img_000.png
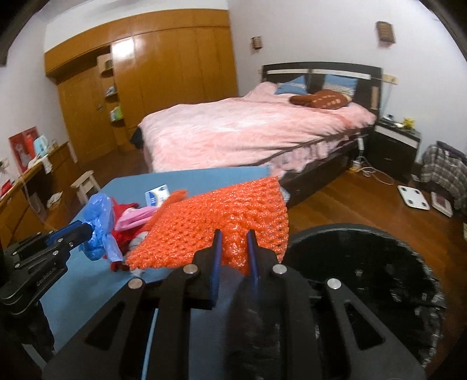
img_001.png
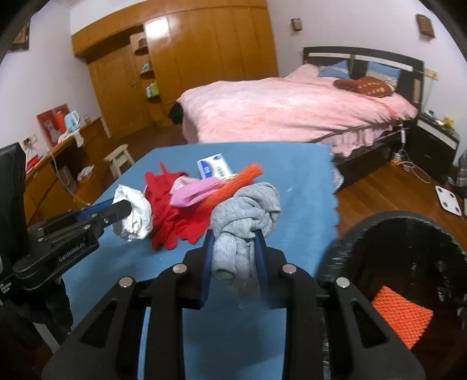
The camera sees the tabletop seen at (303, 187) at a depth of 32 cm.
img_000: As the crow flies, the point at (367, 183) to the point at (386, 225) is 49 cm.
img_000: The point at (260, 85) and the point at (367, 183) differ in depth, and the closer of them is the point at (367, 183).
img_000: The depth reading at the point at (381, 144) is 119 cm.
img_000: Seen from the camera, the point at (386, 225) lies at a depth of 81 cm.
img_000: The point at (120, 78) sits 205 cm from the camera.
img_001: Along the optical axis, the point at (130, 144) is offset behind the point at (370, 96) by 162 cm.
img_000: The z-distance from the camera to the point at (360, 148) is 123 cm.
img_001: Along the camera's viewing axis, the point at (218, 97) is 93 cm out.
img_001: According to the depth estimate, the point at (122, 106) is 273 cm from the camera.
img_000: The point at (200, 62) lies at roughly 262 cm from the camera.
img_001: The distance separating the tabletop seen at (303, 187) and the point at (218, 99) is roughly 74 cm.
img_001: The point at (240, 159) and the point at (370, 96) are 131 cm apart.
